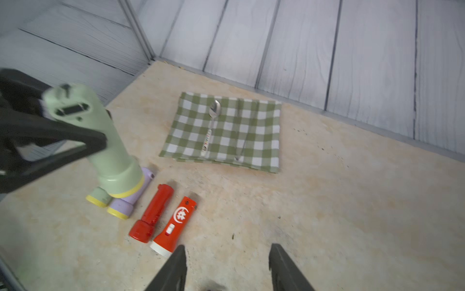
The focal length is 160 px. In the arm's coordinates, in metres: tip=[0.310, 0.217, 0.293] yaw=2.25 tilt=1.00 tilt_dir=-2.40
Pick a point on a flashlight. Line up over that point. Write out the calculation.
Flashlight: at (110, 151)
Where the gripper would land: (242, 255)
Offset right in the image ~ -0.124 m
Offset up in the image ~ 0.081 m
Image right, in the arm's axes = (cos(yaw), sin(yaw)) = (cos(2.25), sin(2.25)) = (-0.628, 0.778)
Image up, in the arm's axes = (-sin(yaw), cos(yaw)) = (-0.778, -0.628)
Move = offset right * image right + offset up * image up = -0.124 * (-0.628, 0.778) + 0.081 * (-0.778, -0.628) = (0.015, -0.147) m
New position = tip + move = (0.310, 0.217) + (0.015, -0.147) = (0.325, 0.070) m
Length of the move = sqrt(0.015**2 + (-0.147)**2) = 0.148 m
Already lined up (within 0.02 m)? 0.148 >= 0.02, so no
